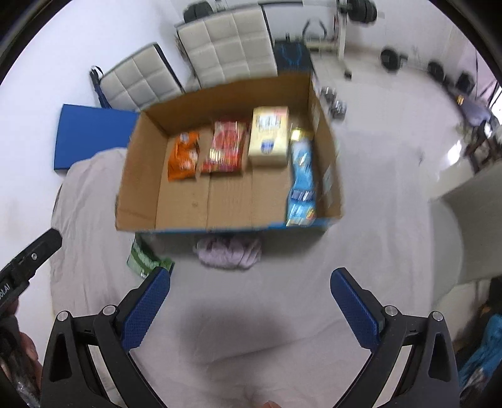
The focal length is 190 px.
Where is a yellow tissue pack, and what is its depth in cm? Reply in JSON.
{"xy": [270, 136], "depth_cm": 29.6}
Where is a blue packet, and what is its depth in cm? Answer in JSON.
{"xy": [301, 182], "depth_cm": 29.4}
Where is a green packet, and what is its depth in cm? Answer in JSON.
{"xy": [146, 260], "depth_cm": 31.2}
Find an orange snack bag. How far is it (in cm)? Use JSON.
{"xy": [184, 155], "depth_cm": 34.8}
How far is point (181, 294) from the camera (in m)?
0.32
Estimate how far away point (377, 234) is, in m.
0.27
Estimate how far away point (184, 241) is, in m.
0.34
